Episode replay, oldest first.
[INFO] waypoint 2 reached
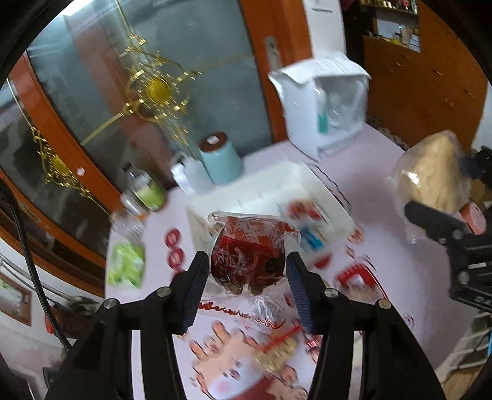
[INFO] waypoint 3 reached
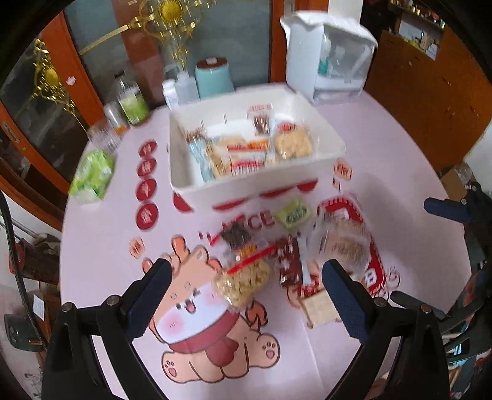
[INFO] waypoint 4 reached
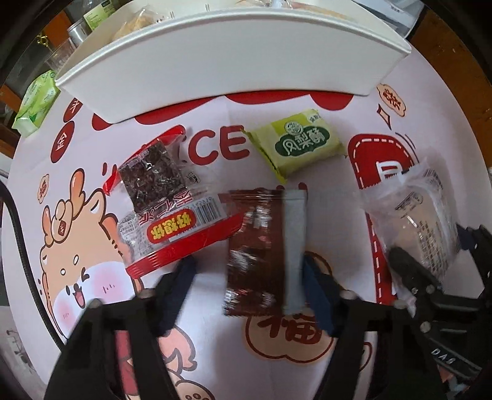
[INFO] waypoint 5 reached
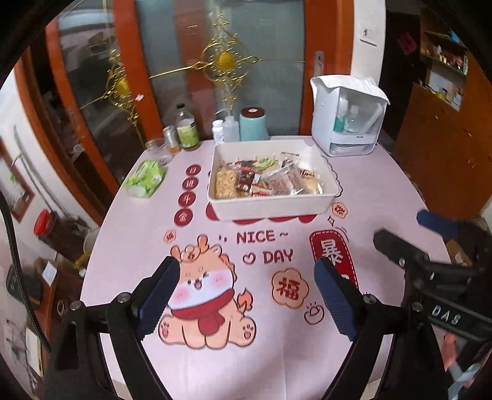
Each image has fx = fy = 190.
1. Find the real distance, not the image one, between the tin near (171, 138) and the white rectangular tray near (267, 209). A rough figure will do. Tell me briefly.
Just about 0.49 m.
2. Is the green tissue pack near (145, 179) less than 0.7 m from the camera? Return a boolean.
True
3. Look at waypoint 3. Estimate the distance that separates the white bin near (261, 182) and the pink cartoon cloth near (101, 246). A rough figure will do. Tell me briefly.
0.37 m
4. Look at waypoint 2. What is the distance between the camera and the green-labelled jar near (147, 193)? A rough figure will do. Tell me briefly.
Looks like 0.52 m.
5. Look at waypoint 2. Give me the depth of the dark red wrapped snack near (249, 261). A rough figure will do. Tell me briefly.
0.10 m or so.
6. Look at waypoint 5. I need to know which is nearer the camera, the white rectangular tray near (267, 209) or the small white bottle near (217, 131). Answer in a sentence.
That would be the white rectangular tray.
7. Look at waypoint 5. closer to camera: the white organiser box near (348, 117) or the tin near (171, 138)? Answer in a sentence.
That's the white organiser box.
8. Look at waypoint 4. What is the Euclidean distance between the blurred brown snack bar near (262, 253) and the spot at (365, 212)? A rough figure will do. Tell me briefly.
Around 0.09 m, point to point.
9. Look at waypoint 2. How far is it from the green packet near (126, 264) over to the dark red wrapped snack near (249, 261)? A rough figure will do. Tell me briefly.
About 0.51 m, straight-line.
